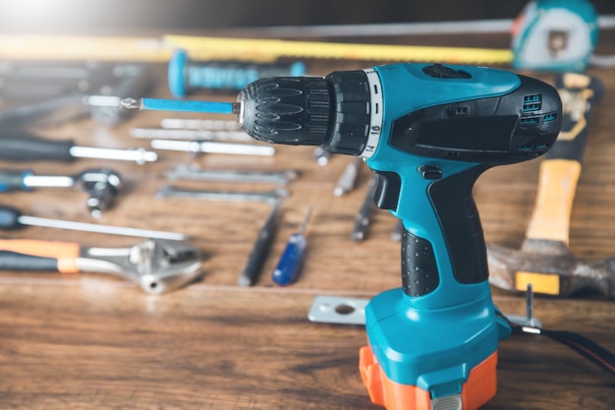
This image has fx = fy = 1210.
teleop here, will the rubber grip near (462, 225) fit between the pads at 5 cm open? yes
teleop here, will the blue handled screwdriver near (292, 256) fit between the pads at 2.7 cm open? yes
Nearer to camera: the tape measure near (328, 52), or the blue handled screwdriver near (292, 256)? the blue handled screwdriver
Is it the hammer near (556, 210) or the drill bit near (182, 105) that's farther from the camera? the hammer
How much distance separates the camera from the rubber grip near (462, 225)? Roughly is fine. 79 cm
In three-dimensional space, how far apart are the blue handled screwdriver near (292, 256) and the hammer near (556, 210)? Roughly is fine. 21 cm
